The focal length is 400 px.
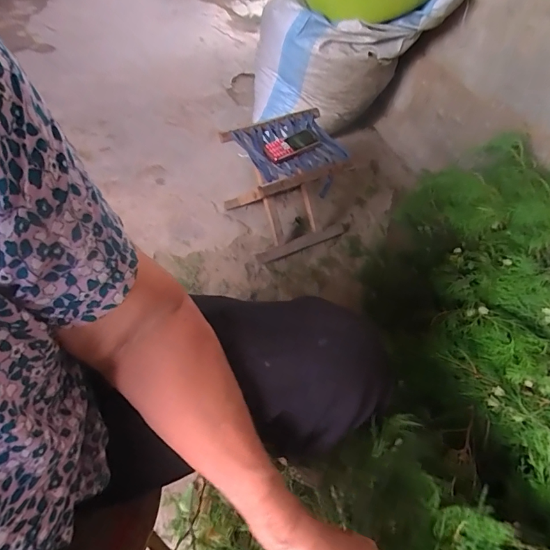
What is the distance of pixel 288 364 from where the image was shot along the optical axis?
33.6 cm

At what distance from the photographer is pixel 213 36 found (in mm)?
1739

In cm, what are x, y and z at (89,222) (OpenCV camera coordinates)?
(-11.1, -3.1, 23.7)

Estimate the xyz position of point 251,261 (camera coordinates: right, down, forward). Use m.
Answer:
(-0.058, -0.034, 0.988)

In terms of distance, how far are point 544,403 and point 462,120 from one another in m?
0.787

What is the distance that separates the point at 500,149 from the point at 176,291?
837 mm

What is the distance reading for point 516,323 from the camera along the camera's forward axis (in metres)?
0.629

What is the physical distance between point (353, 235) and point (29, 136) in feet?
3.024

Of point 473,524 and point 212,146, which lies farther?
point 212,146

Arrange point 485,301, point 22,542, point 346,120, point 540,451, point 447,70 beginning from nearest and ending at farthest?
point 22,542 → point 540,451 → point 485,301 → point 447,70 → point 346,120

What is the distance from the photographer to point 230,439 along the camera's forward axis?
11.81 inches

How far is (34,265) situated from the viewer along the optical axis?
0.214 meters

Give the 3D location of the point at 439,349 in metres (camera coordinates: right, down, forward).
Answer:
(0.291, 0.132, 0.704)

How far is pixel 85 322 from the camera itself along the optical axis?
0.262m

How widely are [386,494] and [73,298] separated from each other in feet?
1.267

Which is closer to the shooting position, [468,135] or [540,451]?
[540,451]

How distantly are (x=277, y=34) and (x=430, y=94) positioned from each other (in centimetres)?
45.2

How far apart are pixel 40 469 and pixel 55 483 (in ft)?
0.104

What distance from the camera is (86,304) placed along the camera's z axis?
25.2 cm

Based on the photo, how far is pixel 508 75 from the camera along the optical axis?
3.102ft

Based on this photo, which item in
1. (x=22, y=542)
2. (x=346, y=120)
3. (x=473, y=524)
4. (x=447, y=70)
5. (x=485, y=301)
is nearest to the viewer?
(x=22, y=542)

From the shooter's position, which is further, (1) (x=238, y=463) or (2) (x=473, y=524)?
(2) (x=473, y=524)

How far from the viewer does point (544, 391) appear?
602 millimetres
